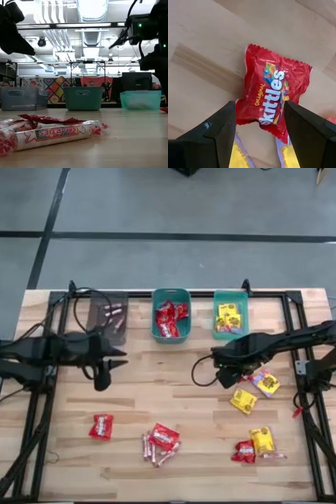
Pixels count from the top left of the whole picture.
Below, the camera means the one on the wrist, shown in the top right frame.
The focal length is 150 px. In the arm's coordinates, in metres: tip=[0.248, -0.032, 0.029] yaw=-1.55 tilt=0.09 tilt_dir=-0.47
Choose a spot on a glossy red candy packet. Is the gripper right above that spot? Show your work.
Glossy red candy packet: pixel (271, 95)
Spot straight below the gripper: (261, 98)
Offset right in the image: about 0.009 m
Offset up in the image: about 0.002 m
Image right, in the arm's axes = (cos(yaw), sin(yaw)) = (cos(-1.55), sin(-1.55)) = (0.021, -1.000)
Image up, in the arm's axes = (-sin(yaw), cos(yaw)) = (1.000, 0.021)
Move = offset right * image right + offset up * image up = 0.009 * (0.021, -1.000) + 0.002 * (1.000, 0.021) = (0.002, -0.009) m
Target = tip + move = (0.248, -0.032) + (0.002, -0.009) = (0.250, -0.041) m
Distance to move = sqrt(0.002^2 + (-0.009)^2) = 0.009 m
Lined up (within 0.02 m)? 0.009 < 0.02, so yes
